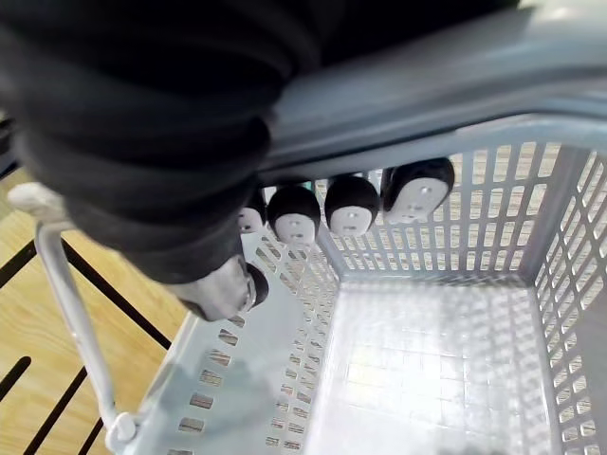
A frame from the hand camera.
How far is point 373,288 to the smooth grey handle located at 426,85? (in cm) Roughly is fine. 32cm.
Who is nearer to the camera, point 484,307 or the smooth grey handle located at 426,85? The smooth grey handle located at 426,85.
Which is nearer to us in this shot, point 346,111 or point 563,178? Point 346,111.
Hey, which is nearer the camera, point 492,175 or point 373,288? Point 492,175.
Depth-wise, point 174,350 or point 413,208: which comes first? Point 413,208.
